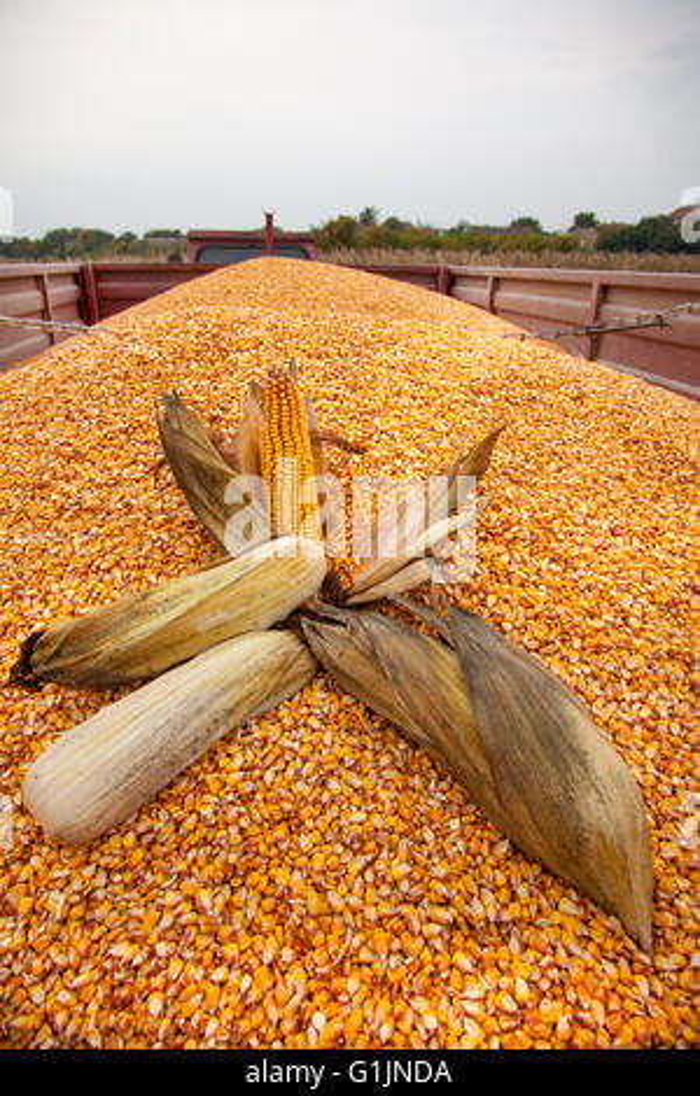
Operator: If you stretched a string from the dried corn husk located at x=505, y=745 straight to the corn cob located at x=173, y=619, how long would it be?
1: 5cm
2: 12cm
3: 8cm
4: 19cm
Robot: 4: 19cm
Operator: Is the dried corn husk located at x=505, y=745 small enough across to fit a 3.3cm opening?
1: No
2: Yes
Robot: 1: No
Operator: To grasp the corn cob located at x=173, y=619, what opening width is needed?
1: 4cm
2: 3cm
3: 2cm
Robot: 1: 4cm
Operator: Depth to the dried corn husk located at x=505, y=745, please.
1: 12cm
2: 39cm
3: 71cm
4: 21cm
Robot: 2: 39cm
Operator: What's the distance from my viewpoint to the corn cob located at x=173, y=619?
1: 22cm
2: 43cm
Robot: 2: 43cm
